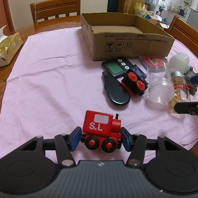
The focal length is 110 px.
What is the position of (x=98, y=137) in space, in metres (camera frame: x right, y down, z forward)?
(-0.001, 0.046, 0.131)

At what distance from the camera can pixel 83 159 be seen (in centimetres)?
14.3

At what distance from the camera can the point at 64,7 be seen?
617 mm

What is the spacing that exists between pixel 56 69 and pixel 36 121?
0.128m

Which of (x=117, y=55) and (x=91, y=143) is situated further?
(x=117, y=55)

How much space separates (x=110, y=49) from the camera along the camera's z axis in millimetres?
243

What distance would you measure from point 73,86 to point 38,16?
80.5 cm

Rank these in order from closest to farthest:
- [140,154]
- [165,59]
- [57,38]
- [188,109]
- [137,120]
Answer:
[140,154]
[188,109]
[137,120]
[165,59]
[57,38]

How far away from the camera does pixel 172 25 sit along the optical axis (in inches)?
19.88

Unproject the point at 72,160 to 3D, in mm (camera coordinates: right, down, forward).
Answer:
(-17, 38, 62)

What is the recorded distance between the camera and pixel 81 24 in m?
0.350

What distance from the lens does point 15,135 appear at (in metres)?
0.149

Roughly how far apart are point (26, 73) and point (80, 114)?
0.176 m

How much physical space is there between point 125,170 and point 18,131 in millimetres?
186

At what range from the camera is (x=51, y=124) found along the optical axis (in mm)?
169

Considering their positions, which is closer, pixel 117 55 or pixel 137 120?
pixel 137 120

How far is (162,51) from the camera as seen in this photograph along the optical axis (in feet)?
0.916

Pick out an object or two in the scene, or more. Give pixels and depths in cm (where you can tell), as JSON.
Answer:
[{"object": "pink cloth", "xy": [48, 76], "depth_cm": 22.9}, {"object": "open cardboard box", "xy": [129, 44], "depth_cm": 24.2}, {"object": "red card pack", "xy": [152, 61], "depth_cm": 27.0}, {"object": "black oval case", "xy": [115, 91], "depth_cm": 20.1}, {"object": "clear jar", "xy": [160, 86]}, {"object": "gold tissue pack", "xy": [3, 47]}]
